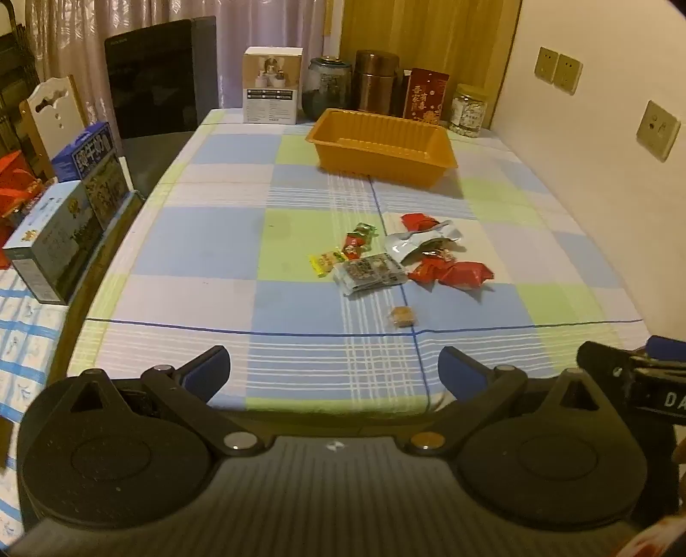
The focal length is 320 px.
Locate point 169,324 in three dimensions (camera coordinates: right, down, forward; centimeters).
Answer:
(-18.5, 5.9, 32.0)

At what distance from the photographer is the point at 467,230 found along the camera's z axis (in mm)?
492

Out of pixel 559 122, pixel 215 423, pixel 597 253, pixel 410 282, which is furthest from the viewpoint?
pixel 559 122

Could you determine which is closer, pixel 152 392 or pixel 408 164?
pixel 152 392

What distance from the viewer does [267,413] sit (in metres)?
0.279

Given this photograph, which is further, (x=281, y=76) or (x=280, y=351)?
(x=281, y=76)

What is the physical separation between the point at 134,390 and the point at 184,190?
0.501 metres

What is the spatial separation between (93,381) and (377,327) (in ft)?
1.008

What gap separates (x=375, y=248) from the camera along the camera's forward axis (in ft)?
1.457

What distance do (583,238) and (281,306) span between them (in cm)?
61.6

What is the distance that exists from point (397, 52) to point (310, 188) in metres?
0.537

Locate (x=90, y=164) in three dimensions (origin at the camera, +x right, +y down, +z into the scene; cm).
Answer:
(-70.8, -30.8, 68.9)

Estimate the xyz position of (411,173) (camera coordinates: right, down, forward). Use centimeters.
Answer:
(13.6, -17.6, 55.0)

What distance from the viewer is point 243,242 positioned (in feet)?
1.390

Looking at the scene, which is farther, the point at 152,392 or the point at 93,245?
the point at 93,245

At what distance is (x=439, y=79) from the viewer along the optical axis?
27.28 inches

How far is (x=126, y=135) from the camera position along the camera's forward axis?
85.6 centimetres

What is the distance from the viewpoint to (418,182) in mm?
566

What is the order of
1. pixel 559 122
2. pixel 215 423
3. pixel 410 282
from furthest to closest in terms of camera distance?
pixel 559 122, pixel 410 282, pixel 215 423

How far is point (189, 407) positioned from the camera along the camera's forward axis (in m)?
0.069

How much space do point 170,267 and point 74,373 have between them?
0.615 ft

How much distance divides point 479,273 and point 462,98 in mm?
635

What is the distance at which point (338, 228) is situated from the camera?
46.6cm
